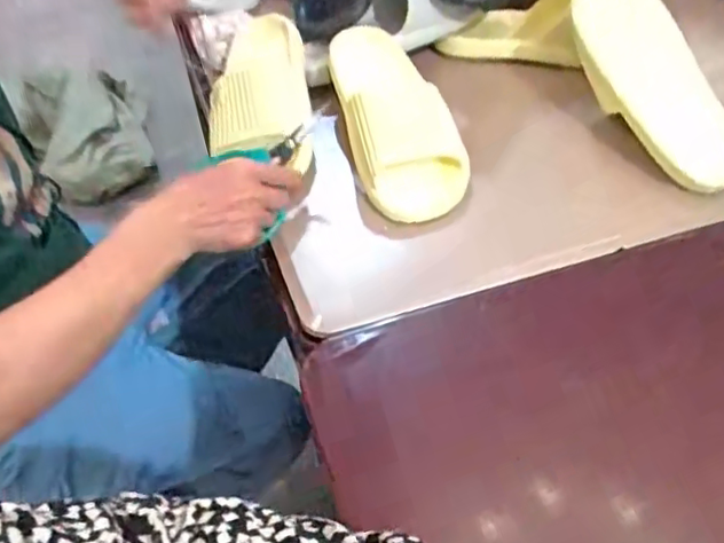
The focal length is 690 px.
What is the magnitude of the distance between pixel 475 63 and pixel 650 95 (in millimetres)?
217

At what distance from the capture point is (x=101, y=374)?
92.1cm

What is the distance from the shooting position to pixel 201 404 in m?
0.927

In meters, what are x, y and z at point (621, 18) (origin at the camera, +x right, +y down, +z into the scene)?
(0.281, -0.272, 0.749)

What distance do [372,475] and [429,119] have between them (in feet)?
1.087

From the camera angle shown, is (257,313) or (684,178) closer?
(684,178)

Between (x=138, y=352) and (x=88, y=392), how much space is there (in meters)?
0.083

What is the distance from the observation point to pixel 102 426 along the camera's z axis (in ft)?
2.989

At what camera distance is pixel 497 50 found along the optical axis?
0.845m

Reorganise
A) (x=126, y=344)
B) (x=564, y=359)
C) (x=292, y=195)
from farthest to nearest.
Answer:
(x=126, y=344)
(x=292, y=195)
(x=564, y=359)

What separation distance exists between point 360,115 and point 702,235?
1.098ft

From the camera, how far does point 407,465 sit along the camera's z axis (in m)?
0.610

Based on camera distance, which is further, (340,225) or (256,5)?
(256,5)

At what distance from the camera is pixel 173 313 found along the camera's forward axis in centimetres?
96.7

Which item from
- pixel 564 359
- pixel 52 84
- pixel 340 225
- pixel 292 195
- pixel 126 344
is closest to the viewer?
pixel 564 359

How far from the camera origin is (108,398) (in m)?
0.916

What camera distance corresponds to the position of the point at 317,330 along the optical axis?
1.877ft

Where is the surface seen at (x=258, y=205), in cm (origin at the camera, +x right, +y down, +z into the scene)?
(-9.0, -5.6, 61.4)

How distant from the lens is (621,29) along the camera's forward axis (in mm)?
746

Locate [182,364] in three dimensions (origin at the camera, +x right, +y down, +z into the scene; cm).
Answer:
(-23.5, 12.4, 92.0)

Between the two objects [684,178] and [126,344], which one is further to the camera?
[126,344]

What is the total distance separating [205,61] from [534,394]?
0.546 metres

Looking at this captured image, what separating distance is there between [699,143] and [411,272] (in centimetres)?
34.0
